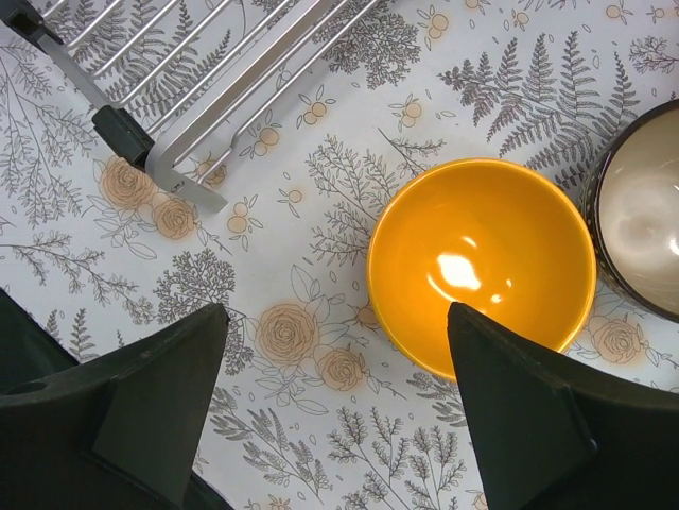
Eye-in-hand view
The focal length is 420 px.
- Which one is less deep in the scene, point (451, 176) or the yellow-orange bowl at (483, 267)? Reply in plain English.
- Point (451, 176) is closer.
- Which one is less deep in the scene, point (186, 474) or point (438, 452)? Reply in plain English.
- Point (186, 474) is closer.
- What distance separates the dark brown bowl at (647, 213) from the camera in centimeters? Reply in plain English.
- The depth is 25.4 centimeters.
- Estimate the depth separation of point (558, 163) relative to point (574, 483). I need it in centimeters. Reply in plain English.
- 18.9 centimeters behind.
- Taking depth into account, what's the distance between the yellow-orange bowl at (483, 267) and point (574, 483) in centimeters? Reply in plain English.
- Estimated: 18.7 centimeters.
- Checking: how far is point (596, 26) from my camera right now in centimeters? Reply in plain English.
- Maybe 26.0 centimeters.
- camera to point (85, 114) distance pls
I need it in centimeters. Reply in plain English.
- It's about 27.9 centimeters away.
- distance from the dark brown bowl at (647, 213) to point (451, 176) in centimeters? Reply in plain English.
- Around 13.9 centimeters.
